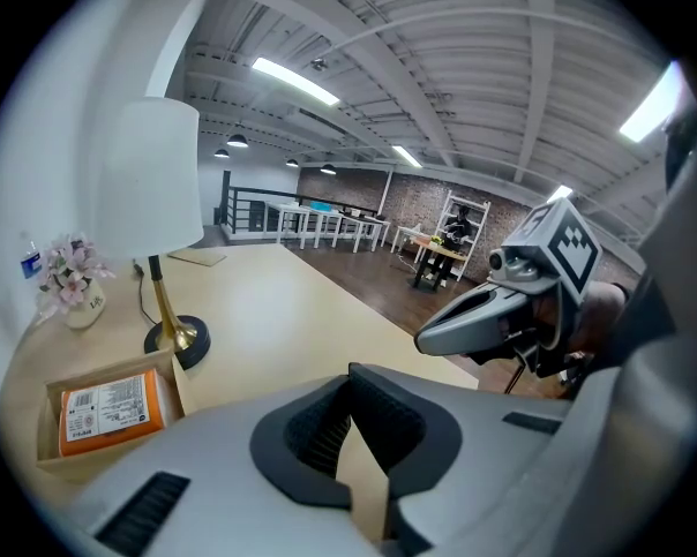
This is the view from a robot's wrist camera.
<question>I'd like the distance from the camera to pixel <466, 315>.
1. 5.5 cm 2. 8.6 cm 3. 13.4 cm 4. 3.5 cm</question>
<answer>3</answer>
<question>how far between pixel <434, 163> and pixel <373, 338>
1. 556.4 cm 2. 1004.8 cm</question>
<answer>1</answer>
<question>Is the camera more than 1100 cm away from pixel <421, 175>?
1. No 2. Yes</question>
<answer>1</answer>
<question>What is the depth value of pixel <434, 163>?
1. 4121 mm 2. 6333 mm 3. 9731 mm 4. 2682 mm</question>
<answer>1</answer>
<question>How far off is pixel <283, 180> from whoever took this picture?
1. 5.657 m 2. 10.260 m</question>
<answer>1</answer>
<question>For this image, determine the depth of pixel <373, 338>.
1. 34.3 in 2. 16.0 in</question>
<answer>2</answer>
